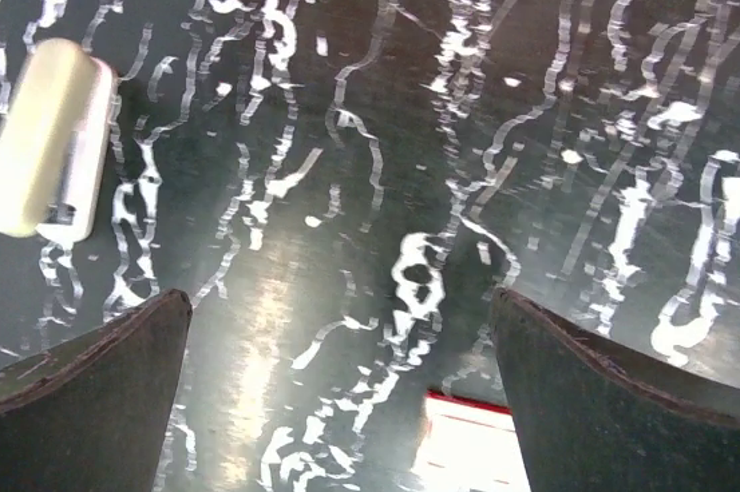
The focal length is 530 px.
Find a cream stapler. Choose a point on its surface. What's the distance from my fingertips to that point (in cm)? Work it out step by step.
Where the fingertips would meet: at (340, 306), depth ~ 14.9 cm
Cream stapler: at (42, 175), depth ~ 25.7 cm
Forward = object depth - fingertip depth = 25.7 - 14.9 = 10.8 cm
Right of the fingertips ~ -14.9 cm
Down from the fingertips ~ -5.0 cm
Straight-line distance = sqrt(forward**2 + right**2 + down**2) = sqrt(10.8**2 + (-14.9)**2 + (-5.0)**2) = 19.1 cm
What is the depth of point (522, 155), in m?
0.27
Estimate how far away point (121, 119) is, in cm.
30.2
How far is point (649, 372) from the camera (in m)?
0.09
